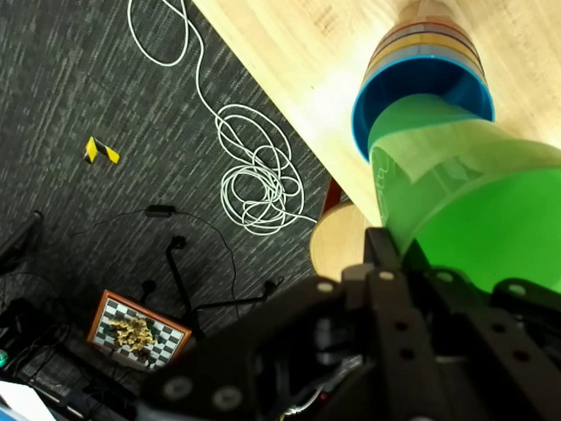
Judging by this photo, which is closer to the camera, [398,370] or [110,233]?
[398,370]

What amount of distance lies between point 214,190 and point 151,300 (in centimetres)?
94.6

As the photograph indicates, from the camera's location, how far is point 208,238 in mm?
2110

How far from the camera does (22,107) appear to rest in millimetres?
2030

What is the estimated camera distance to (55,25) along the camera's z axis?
174.4 cm

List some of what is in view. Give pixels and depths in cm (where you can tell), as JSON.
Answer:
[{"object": "blue cup", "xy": [362, 126]}, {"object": "green cup", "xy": [447, 155], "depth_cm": 15.7}]

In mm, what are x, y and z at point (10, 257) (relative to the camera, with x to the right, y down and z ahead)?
(-1467, 258, 2471)

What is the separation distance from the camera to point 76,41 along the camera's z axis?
1.751 meters

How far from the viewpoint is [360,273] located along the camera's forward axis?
139mm

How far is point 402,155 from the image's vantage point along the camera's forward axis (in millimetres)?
185

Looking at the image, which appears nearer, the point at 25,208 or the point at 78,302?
the point at 25,208

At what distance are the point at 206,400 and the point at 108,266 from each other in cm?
258.6

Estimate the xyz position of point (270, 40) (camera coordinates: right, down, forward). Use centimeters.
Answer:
(-1.1, -19.9, 50.5)

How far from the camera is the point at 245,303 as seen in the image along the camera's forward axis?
2.090 meters

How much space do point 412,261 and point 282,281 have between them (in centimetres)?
200.6

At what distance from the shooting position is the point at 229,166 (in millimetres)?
1844

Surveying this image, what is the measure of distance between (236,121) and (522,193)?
5.202ft

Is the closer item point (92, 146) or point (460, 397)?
point (460, 397)
